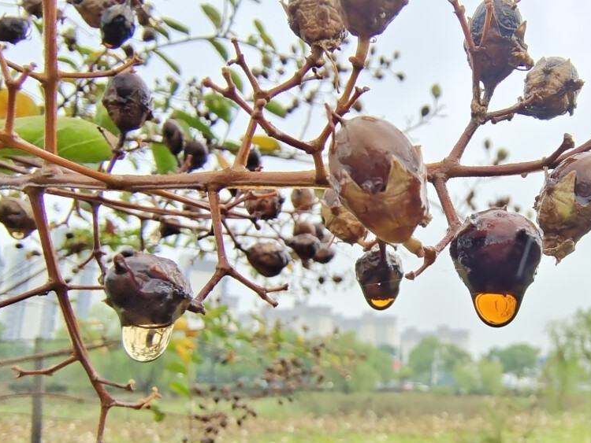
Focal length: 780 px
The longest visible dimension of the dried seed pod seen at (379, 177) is 12 mm.
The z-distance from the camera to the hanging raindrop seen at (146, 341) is 86 mm.
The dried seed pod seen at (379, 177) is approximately 8 mm in width.
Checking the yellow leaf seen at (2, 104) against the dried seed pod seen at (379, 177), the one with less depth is the dried seed pod.
